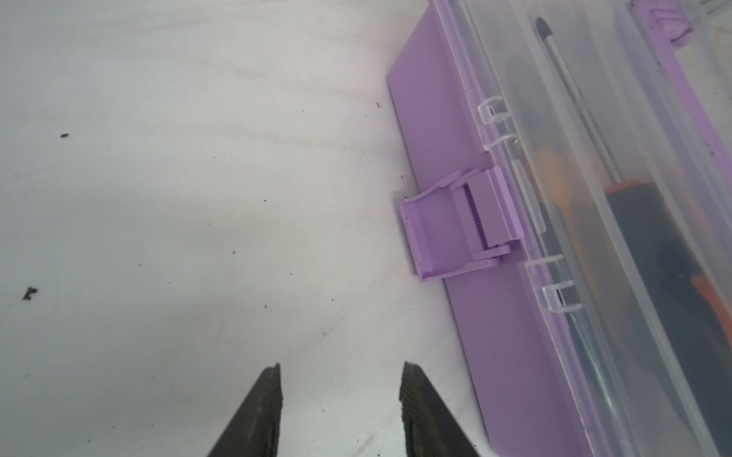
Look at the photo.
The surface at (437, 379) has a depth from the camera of 19 cm.
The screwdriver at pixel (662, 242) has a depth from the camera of 12 cm.
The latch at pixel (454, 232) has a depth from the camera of 18 cm.
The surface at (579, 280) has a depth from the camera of 14 cm.
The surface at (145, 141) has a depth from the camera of 15 cm.
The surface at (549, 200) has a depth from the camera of 14 cm.
